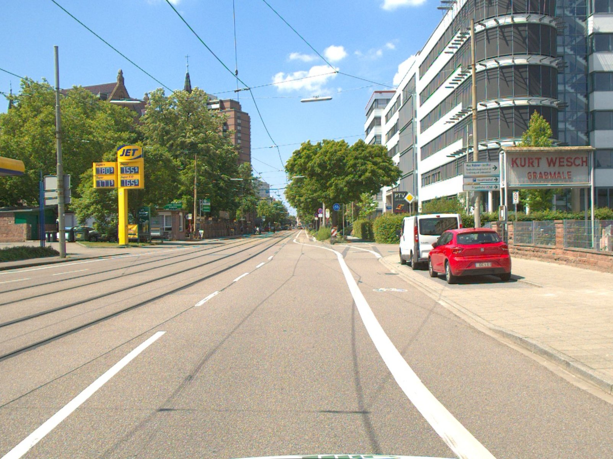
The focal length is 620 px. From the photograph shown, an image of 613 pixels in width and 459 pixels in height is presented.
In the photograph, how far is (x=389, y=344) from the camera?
811cm

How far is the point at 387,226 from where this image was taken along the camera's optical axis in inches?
1848

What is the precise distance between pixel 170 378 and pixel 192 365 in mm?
612

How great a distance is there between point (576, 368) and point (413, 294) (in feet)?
26.0

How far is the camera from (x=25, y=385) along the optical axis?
6.09 m

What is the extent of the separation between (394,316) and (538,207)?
1500 inches

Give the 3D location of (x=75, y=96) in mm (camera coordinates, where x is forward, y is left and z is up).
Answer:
(80143, 29781, 16325)

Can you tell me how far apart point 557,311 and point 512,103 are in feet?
136

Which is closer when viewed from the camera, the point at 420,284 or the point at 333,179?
the point at 420,284

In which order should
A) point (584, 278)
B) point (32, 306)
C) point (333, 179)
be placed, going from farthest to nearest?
point (333, 179) > point (584, 278) > point (32, 306)

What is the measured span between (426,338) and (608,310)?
377 centimetres

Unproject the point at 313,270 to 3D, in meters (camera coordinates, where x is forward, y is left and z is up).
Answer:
(22.65, -0.27, -1.43)

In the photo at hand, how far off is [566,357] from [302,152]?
51661 millimetres

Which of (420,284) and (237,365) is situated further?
(420,284)

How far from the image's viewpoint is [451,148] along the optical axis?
58.8 meters

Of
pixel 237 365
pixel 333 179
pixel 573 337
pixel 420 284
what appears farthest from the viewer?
pixel 333 179

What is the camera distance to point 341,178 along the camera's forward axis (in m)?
53.9

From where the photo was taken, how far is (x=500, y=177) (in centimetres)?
2850

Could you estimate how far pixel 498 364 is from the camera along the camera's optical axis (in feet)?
23.0

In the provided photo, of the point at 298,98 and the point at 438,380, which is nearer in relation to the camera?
the point at 438,380

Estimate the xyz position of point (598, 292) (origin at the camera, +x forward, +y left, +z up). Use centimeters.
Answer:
(1270, -605, -125)

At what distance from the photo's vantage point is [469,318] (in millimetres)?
10869

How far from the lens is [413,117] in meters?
76.6
